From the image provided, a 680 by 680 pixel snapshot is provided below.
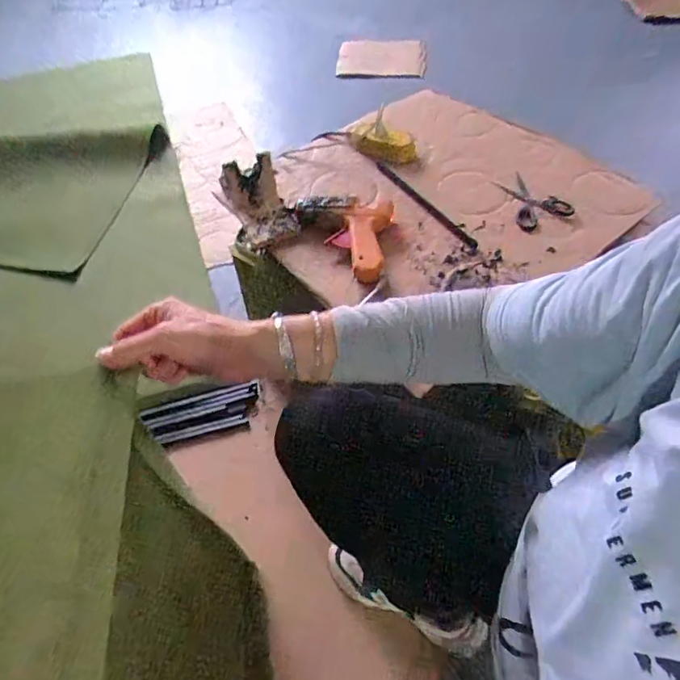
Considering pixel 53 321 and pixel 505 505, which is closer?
pixel 505 505

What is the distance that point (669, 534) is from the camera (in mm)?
250

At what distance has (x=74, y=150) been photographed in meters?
1.304

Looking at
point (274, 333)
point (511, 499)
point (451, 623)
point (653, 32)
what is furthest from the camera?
point (653, 32)

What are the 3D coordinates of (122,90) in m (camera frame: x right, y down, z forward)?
(-0.660, -0.758, 1.487)

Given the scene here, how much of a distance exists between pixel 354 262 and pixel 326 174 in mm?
222

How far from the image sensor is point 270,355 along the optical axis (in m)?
0.397

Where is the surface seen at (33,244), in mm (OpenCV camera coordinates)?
(-815, -254, 1303)

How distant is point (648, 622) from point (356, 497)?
0.310 meters

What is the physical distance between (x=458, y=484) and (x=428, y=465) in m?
0.040

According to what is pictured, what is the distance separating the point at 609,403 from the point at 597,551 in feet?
0.330

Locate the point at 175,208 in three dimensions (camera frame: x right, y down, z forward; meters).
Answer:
(-0.470, -0.376, 1.403)

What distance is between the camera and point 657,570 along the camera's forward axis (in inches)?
10.08

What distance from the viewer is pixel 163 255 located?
1452 mm

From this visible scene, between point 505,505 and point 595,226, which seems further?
point 595,226

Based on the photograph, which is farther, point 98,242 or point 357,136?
point 98,242

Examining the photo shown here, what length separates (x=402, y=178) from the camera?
0.831 meters

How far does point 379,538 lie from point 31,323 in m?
1.244

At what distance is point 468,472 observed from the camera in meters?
0.523

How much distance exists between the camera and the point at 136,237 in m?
1.413

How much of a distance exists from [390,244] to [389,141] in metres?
0.224

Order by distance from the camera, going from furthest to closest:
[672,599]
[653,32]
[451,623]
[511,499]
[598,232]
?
1. [653,32]
2. [598,232]
3. [451,623]
4. [511,499]
5. [672,599]

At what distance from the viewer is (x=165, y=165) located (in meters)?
1.390
